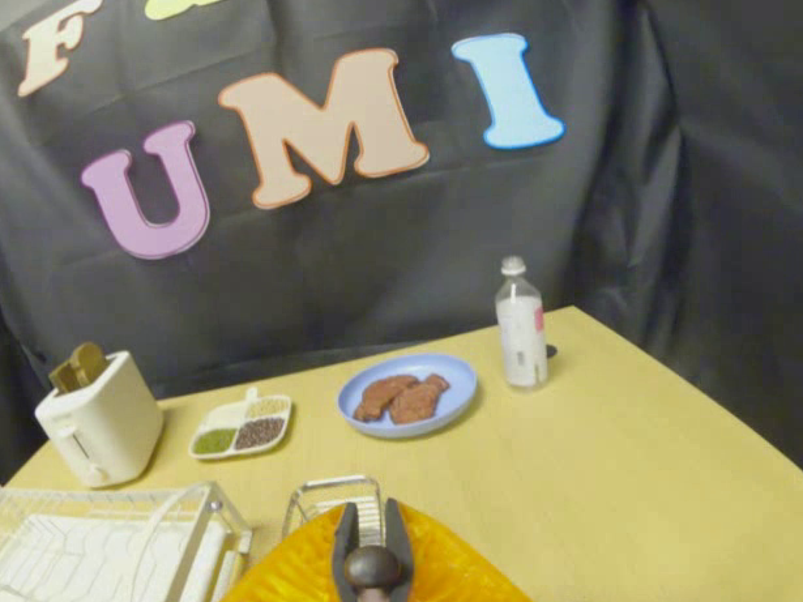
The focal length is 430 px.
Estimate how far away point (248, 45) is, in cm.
66.9
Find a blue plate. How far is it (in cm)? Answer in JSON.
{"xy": [414, 364], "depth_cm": 67.4}
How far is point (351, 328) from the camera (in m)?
0.92
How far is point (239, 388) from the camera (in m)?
0.79
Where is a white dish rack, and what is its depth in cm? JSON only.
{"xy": [72, 563], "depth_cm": 36.7}
